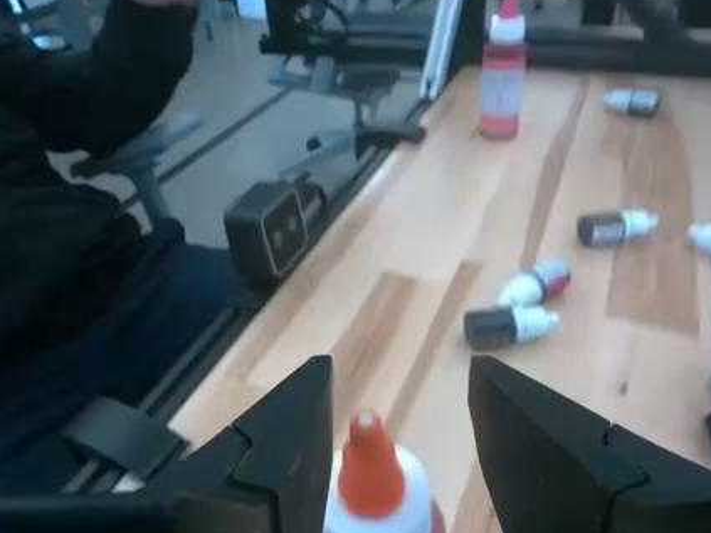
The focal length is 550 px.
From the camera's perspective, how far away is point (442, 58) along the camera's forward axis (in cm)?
58.3

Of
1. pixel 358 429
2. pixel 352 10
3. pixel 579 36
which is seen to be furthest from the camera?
pixel 352 10

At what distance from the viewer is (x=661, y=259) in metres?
0.336

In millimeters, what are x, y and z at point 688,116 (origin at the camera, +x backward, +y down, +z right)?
(-497, -135, 300)

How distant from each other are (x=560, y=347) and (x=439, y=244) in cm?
11.2

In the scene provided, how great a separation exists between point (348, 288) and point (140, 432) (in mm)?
144

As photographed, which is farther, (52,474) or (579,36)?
(579,36)

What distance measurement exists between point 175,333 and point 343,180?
277 mm

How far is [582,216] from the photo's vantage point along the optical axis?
353mm

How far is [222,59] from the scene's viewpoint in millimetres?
3513

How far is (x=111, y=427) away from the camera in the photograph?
249 mm

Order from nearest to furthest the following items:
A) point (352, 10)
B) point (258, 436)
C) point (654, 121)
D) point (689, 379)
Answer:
point (258, 436) → point (689, 379) → point (654, 121) → point (352, 10)

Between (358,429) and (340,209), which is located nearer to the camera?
(358,429)

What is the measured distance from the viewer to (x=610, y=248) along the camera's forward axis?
34.9 cm

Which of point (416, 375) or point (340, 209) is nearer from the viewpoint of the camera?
point (416, 375)

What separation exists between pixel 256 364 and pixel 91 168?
0.629 metres

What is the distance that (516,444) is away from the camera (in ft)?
0.269

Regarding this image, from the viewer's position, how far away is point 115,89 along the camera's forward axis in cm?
69.3

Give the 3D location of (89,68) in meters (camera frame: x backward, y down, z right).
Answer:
(-0.685, -0.249, -0.333)

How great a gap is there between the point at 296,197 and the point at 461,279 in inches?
4.47

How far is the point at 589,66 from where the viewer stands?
1.982 feet

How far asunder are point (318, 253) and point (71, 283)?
343mm

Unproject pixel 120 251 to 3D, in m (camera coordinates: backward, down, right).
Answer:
(-0.644, -0.018, -0.279)
